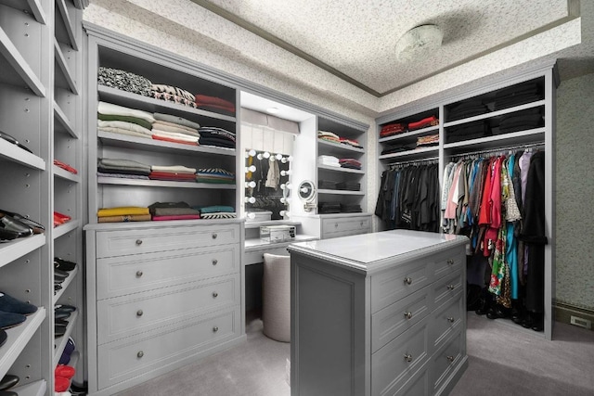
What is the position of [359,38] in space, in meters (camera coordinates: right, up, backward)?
(0.57, 1.45, -2.21)

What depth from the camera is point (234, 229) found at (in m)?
2.07

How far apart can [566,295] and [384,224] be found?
1.92m

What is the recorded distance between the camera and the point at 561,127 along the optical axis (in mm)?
2510

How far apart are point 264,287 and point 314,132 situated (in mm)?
1838

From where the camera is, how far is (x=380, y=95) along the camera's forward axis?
3379 millimetres

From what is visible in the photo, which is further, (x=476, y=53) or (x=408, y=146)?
(x=408, y=146)

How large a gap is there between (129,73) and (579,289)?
4.42 meters

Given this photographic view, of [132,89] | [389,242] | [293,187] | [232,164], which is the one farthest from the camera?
[293,187]

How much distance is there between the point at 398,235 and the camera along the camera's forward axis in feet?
5.83

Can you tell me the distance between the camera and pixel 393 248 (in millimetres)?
1302

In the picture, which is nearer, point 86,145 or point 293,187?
point 86,145

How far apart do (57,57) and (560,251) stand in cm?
429

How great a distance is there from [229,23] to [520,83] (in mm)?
2769

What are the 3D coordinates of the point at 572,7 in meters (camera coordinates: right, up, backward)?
(2.07, 1.43, -1.83)

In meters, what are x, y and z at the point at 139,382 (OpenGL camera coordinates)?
(-1.04, -1.23, -1.62)

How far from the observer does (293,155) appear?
3.18 meters

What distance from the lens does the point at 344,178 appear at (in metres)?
3.67

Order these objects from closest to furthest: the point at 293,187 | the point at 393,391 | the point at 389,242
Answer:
1. the point at 393,391
2. the point at 389,242
3. the point at 293,187

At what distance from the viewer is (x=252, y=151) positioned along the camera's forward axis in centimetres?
283

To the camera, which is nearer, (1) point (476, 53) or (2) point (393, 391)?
(2) point (393, 391)

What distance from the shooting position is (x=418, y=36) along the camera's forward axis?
1997 millimetres

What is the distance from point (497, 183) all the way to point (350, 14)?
206 cm
